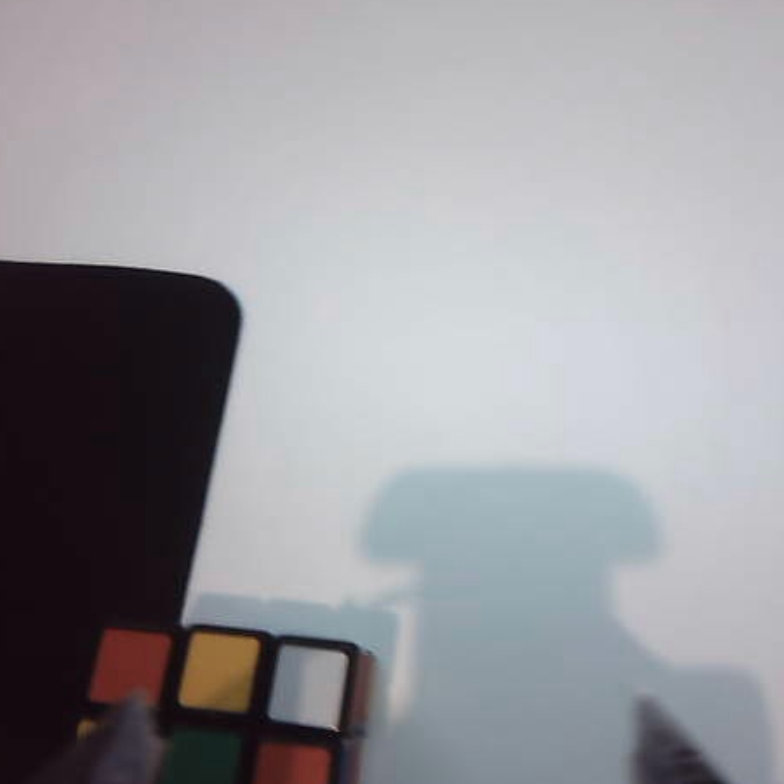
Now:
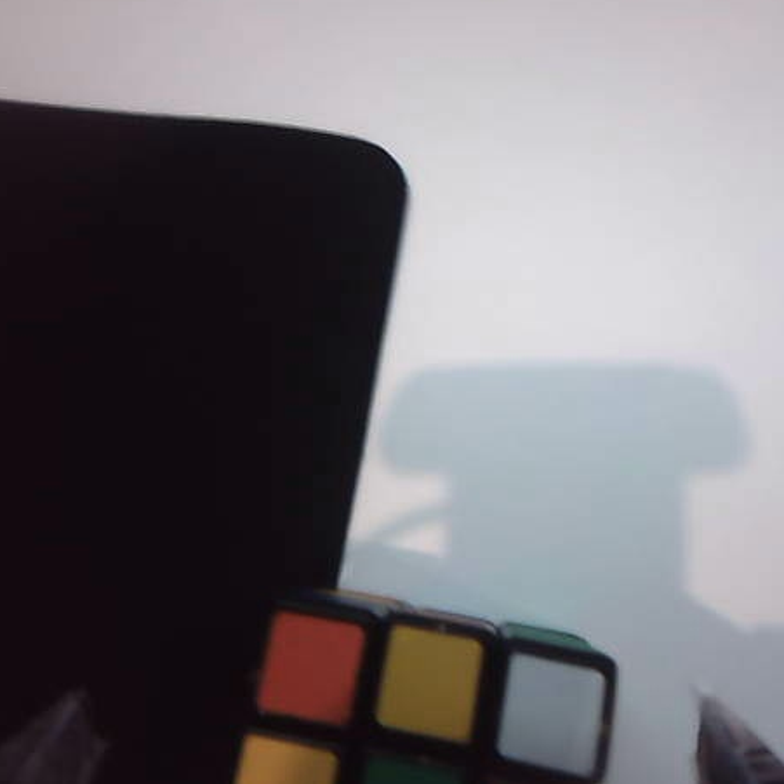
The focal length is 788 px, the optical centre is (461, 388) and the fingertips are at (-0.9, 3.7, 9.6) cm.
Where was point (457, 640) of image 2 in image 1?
[240, 638]
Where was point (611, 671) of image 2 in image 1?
[354, 652]
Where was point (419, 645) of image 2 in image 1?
[211, 645]
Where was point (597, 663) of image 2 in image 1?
[342, 647]
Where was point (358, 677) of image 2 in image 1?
[166, 671]
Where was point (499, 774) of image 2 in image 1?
[269, 732]
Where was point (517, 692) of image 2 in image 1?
[283, 673]
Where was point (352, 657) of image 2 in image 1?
[161, 658]
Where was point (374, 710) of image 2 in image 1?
[177, 694]
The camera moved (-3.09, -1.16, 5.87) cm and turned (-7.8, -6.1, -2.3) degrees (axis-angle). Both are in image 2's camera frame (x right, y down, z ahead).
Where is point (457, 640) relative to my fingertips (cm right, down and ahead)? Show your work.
In image 1: (240, 638)
Lens distortion: small
With the camera's turn undone = (240, 638) rotated by (7.8, 6.1, 2.3) degrees = (327, 513)
Shift in x = 327 - 457 = -130 px
Pixels from centre = 327 - 461 = -134 px
Depth = (focal length * move right - pixels from centre * move ahead) / shift = (788 * (-3.09) - (-134) * 5.87) / (-130) = (-2434.92 - (-786.58)) / (-130) = -1648.34 / (-130) = 12.7 cm
Right of the camera = (x - centre x) * depth / focal length = (457 - 461) * 12.7 / 788 = -0.1 cm
Down from the camera = (y - centre y) * depth / focal length = (640 - 388) * 12.7 / 788 = 4.1 cm
Offset = (right, down, depth) - fingertips = (-0.1, 4.1, 12.7) - (-0.9, 3.7, 9.6) = (0.8, 0.4, 3.1) cm
Between the fingers? no
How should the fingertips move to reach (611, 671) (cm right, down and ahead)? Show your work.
In image 1: (354, 652)
Lens distortion: small
With the camera's turn undone = (354, 652) rotated by (7.8, 6.1, 2.3) degrees = (433, 533)
Shift in x = 433 - 611 = -178 px
Pixels from centre = 433 - 461 = -28 px
Depth = (focal length * move right - pixels from centre * move ahead) / shift = (788 * (-3.09) - (-28) * 5.87) / (-178) = (-2434.92 - (-164.36)) / (-178) = -2270.56 / (-178) = 12.8 cm
Right of the camera = (x - centre x) * depth / focal length = (611 - 461) * 12.8 / 788 = 2.4 cm
Down from the camera = (y - centre y) * depth / focal length = (671 - 388) * 12.8 / 788 = 4.6 cm
Offset = (right, down, depth) - fingertips = (2.4, 4.6, 12.8) - (-0.9, 3.7, 9.6) = (3.3, 0.9, 3.2) cm
Between the fingers? no
